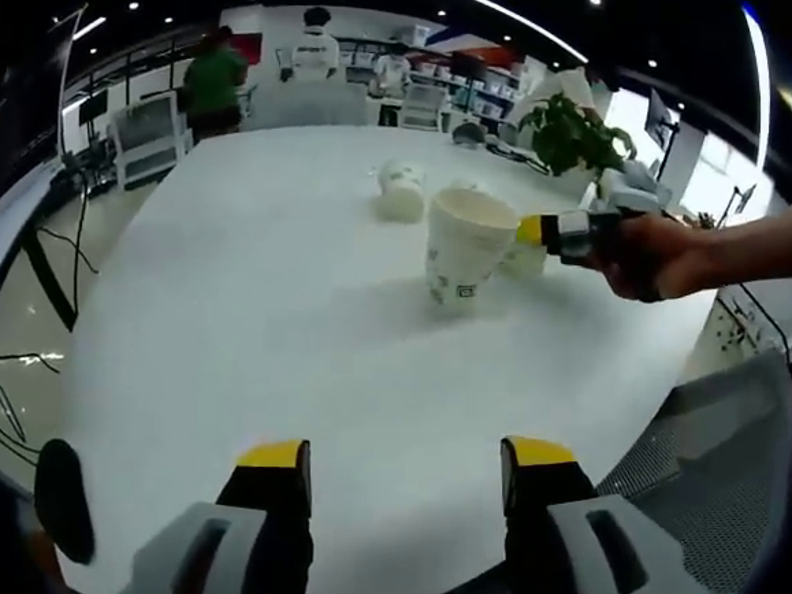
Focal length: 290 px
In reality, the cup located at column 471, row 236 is 62 mm wide.
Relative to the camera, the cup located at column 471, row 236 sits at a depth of 205 mm.
